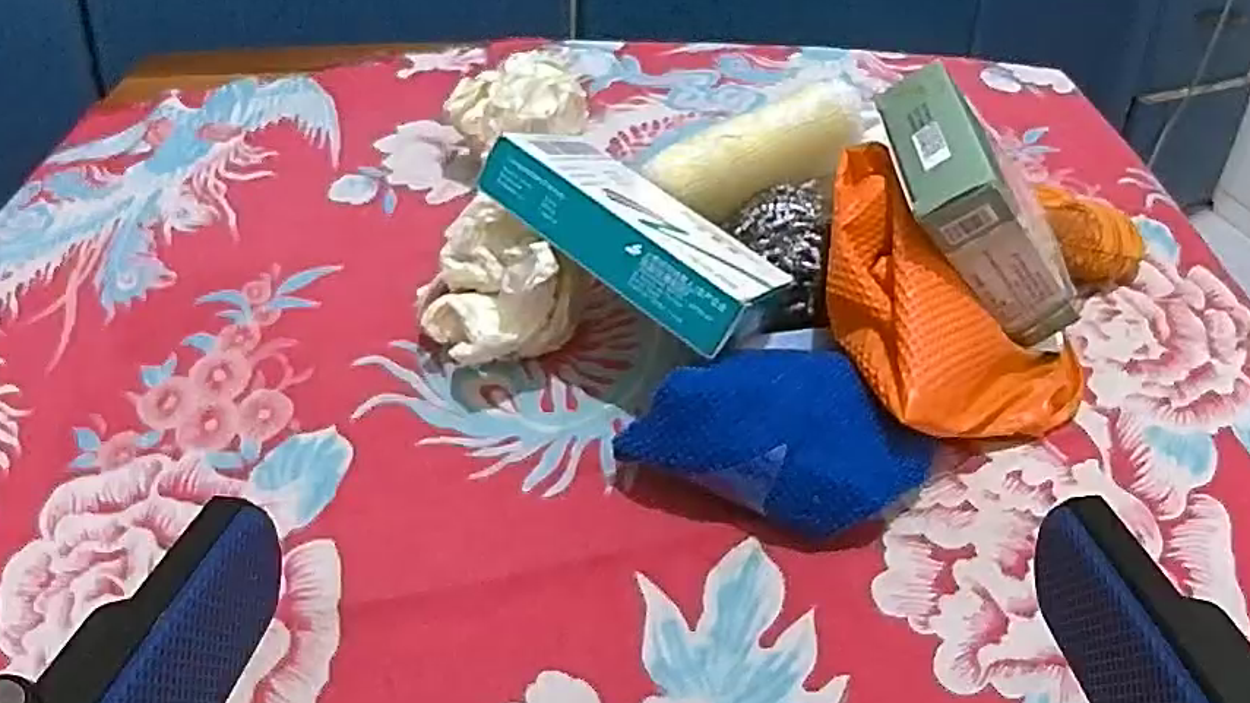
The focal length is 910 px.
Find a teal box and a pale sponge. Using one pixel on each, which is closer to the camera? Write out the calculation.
Teal box: at (682, 268), depth ≈ 24.4 cm
Pale sponge: at (796, 136), depth ≈ 32.9 cm
Compare the depths: 24.4 < 32.9
Closer to the camera: teal box
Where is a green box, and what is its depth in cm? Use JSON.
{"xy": [974, 202], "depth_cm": 24.0}
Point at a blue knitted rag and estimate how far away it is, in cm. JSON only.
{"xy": [787, 433], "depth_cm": 23.1}
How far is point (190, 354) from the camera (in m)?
0.28
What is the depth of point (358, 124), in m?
0.42
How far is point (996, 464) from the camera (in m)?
0.26
